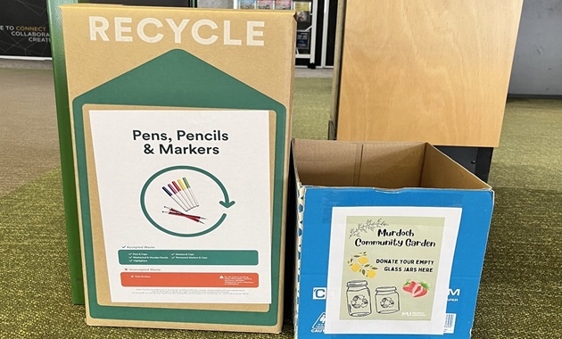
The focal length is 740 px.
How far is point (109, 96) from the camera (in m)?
1.206
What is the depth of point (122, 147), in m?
1.230
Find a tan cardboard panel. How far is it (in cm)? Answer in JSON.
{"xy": [211, 54], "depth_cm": 118.5}
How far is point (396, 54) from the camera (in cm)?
179.9
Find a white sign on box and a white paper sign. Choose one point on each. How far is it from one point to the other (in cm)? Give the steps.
White sign on box: pixel (389, 268), depth ~ 125.1 cm
White paper sign: pixel (184, 204), depth ~ 127.0 cm
Gap across the image ~ 36.5 cm
Depth gap = 127.0 - 125.1 = 1.9 cm
Distance = sqrt(gap across the image**2 + depth gap**2) = sqrt(36.5**2 + 1.9**2) = 36.5 cm
